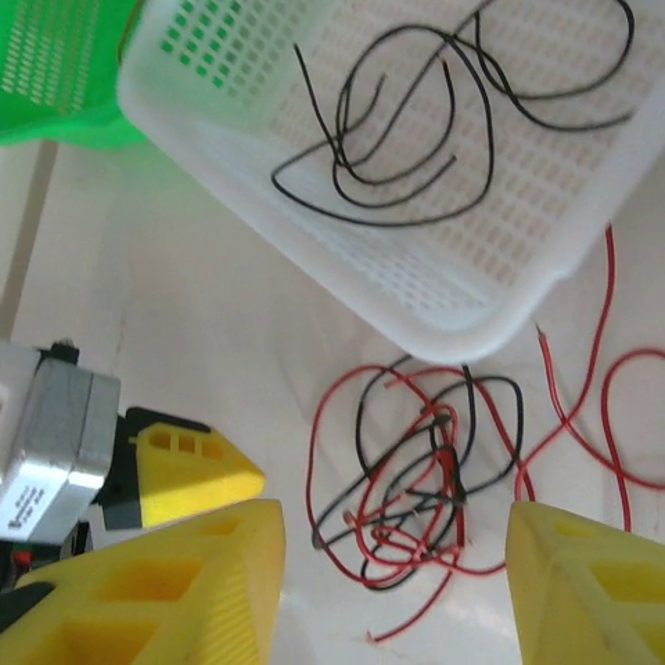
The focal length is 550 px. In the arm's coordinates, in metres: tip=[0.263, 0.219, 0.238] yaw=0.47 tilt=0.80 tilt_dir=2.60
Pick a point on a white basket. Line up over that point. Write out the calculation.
White basket: at (211, 79)
Going straight down, the gripper lands at: (598, 465)
Gap right in the image ≈ -0.249 m
Gap up in the image ≈ 0.277 m
Image right, in the arm's axes = (cos(yaw), sin(yaw)) = (cos(0.47), sin(0.47)) = (0.892, 0.453)
Image up, in the arm's axes = (-sin(yaw), cos(yaw)) = (-0.453, 0.892)
Move = gap right * image right + gap up * image up = -0.249 * (0.892, 0.453) + 0.277 * (-0.453, 0.892) = (-0.348, 0.134) m
Goal = tip + move = (0.263, 0.219) + (-0.348, 0.134) = (-0.085, 0.353) m
Length of the move = sqrt((-0.348)^2 + 0.134^2) = 0.373 m
Lined up before the move (within 0.02 m)? 0.373 >= 0.02, so no
